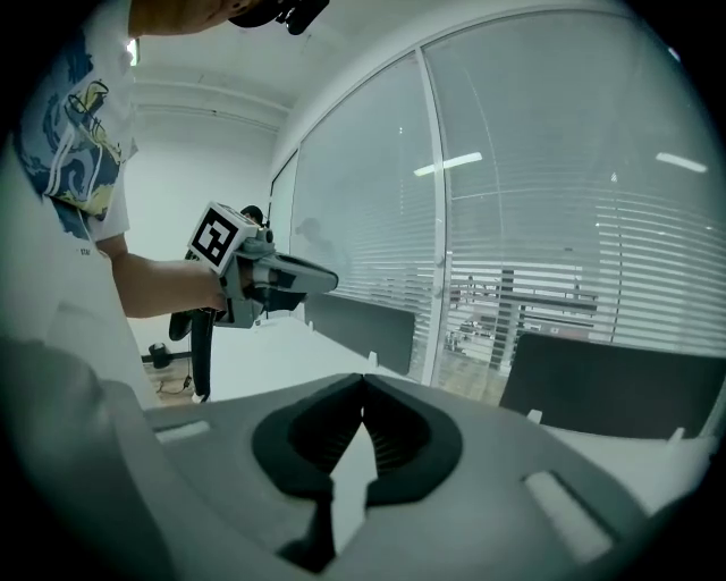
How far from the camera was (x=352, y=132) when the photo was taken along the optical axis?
0.78 meters

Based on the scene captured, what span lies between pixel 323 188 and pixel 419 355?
1.04m

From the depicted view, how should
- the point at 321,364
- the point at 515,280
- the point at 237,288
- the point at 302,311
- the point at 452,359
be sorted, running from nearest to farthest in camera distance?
1. the point at 237,288
2. the point at 515,280
3. the point at 452,359
4. the point at 321,364
5. the point at 302,311

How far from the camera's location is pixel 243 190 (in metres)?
1.88

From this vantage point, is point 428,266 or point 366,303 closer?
point 428,266

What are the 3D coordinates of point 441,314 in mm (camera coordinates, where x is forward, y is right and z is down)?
(500, 240, 80)

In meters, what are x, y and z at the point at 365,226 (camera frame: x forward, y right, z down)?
(0.720, 0.008, -0.273)

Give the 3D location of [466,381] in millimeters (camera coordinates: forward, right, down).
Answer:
(435, 309, 280)

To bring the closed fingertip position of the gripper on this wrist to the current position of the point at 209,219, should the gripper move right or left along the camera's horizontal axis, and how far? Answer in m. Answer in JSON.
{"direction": "left", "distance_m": 0.163}

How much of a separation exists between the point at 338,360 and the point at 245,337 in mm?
591

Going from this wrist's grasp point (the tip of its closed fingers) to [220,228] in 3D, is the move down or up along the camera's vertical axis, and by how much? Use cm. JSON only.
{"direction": "up", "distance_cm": 11.8}

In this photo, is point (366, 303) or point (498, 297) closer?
point (498, 297)

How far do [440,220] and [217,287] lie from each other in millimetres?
559

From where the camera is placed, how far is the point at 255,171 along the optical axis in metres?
1.93

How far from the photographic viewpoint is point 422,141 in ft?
1.66

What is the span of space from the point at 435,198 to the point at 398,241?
0.637ft

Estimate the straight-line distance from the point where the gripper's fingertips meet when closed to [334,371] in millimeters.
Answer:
580

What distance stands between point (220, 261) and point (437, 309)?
528 mm

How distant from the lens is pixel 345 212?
816 millimetres

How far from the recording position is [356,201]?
2.484 ft

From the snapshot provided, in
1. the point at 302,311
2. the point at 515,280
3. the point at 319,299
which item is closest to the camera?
the point at 515,280

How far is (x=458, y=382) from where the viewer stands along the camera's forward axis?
0.45 m

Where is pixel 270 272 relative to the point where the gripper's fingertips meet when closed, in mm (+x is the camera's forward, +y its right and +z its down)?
(76, -100, -72)

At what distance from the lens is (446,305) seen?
1.612 feet

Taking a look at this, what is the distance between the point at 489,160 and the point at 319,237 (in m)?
0.90

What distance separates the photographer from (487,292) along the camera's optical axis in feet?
1.35
